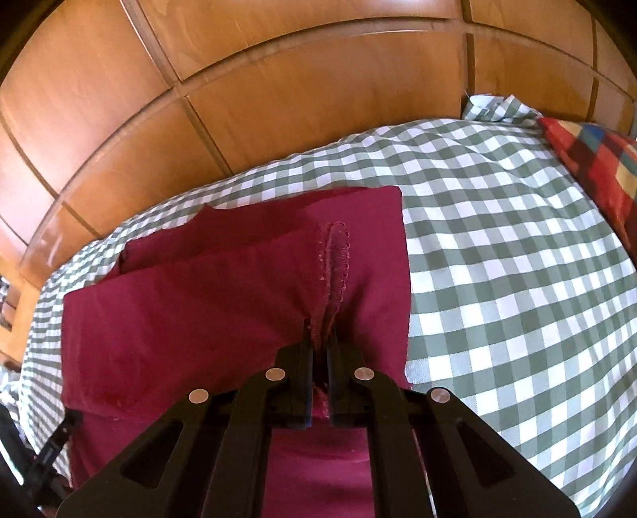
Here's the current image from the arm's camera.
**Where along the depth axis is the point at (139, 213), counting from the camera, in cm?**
Roughly 32.3 cm from the viewpoint.

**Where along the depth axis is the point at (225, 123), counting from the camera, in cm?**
Roughly 27.6 cm from the viewpoint.

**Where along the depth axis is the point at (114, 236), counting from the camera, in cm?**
Roughly 30.9 cm from the viewpoint.

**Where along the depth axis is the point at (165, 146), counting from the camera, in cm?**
Roughly 28.4 cm from the viewpoint.

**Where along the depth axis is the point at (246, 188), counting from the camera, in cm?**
Roughly 25.8 cm from the viewpoint.

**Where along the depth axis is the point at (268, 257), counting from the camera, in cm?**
Roughly 15.7 cm from the viewpoint.

